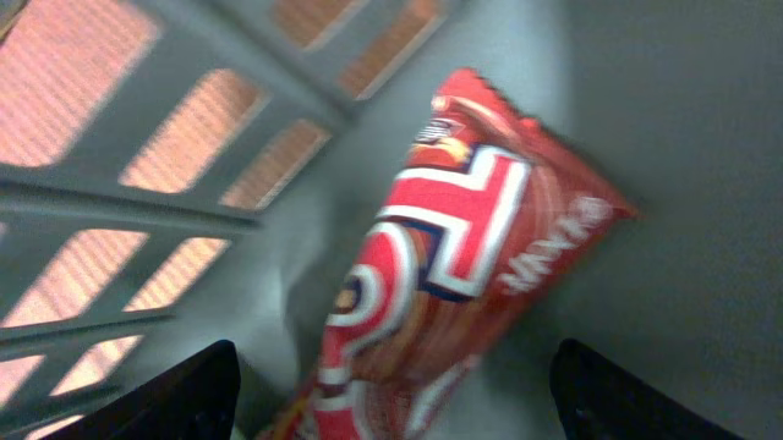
Is the snack to your left, gripper-wise? Answer yes or no. Answer: No
Does pointing the jaws straight at the snack require an upward or a downward shift in the gripper camera image? Answer: Up
